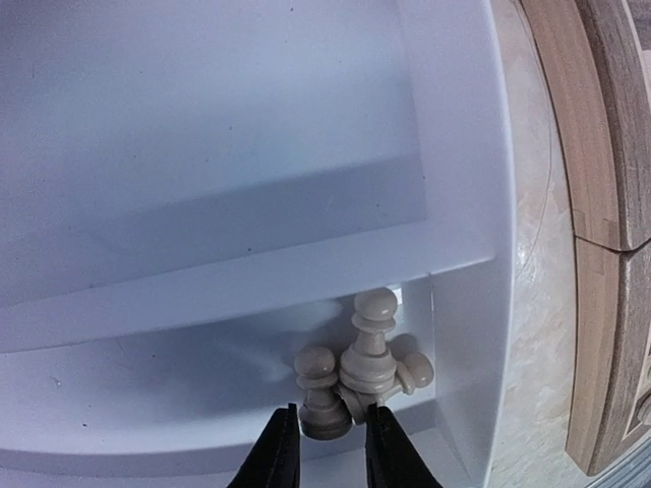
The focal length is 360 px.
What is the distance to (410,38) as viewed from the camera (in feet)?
0.26

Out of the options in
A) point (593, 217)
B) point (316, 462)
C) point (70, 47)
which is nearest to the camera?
point (70, 47)

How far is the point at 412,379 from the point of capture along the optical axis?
102mm

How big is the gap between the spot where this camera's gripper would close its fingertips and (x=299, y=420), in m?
0.01

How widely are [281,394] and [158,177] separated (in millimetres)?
72

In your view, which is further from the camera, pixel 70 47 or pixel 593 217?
pixel 593 217

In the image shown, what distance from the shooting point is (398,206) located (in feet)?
0.30

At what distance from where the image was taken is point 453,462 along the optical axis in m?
0.10

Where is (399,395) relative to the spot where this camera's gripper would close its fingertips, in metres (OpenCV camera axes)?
(0.023, 0.000, 0.017)

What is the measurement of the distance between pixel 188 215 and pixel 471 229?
67 mm

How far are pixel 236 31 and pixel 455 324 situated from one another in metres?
0.09

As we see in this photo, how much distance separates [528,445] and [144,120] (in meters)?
0.20

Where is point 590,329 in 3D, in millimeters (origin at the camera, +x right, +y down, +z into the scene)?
(102, 33, 110)

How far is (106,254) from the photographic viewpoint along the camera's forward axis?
0.08 metres

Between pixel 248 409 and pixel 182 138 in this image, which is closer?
pixel 182 138

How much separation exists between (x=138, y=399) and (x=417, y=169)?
109 mm

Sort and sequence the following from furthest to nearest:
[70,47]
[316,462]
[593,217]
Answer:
[316,462], [593,217], [70,47]

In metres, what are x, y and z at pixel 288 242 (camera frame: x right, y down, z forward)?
(-0.010, -0.001, 0.091)

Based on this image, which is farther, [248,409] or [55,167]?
[248,409]

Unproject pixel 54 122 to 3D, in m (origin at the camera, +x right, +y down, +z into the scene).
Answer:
(-0.072, -0.032, 0.072)

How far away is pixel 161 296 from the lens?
8.5 centimetres

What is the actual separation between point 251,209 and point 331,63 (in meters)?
0.04

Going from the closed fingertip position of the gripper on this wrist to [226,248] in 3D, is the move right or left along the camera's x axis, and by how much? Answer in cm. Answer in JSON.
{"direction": "left", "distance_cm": 2.7}

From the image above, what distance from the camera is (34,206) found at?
77mm

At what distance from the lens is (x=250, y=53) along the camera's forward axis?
77 millimetres

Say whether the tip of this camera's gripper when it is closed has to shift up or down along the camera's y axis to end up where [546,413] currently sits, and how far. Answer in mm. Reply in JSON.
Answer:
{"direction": "down", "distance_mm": 28}

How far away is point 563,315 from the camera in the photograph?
0.384 ft
